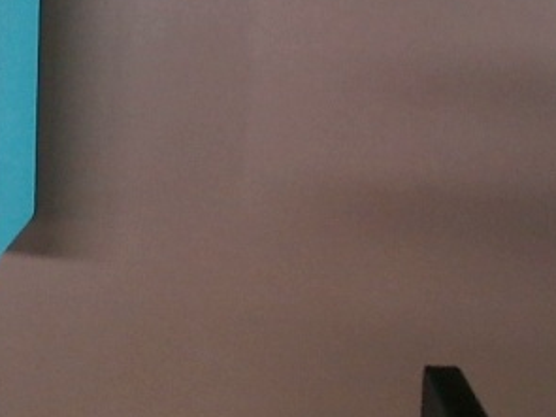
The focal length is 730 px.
**Question:** Please tell me the depth of the bin at <17, 10> as seen from the camera. (in cm)
**Answer:** 46.8 centimeters.

**Question:** Distance of the spot at <496, 87> relative to the spot at <228, 216>, in cm?
**Answer:** 21.5 centimeters.

**Question:** the depth at the spot at <228, 216>, in cm?
**Answer:** 55.2 centimeters.

**Question:** The spot at <496, 87>: more than 78 centimeters from the lens or not?
**Answer:** No.

